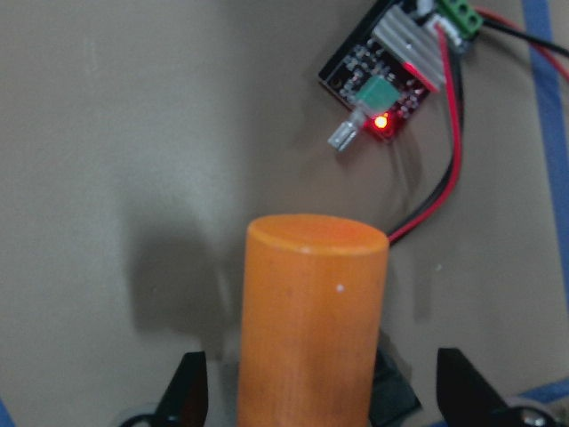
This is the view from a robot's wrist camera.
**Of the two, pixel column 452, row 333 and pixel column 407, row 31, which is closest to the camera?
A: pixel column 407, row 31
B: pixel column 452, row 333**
A

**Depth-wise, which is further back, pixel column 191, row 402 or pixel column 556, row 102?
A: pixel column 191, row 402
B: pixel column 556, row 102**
B

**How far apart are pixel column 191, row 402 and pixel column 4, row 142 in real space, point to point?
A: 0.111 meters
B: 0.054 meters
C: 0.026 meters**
A

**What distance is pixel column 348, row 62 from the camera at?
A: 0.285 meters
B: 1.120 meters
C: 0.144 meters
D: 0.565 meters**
C

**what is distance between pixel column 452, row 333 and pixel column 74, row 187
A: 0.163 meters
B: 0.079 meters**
A

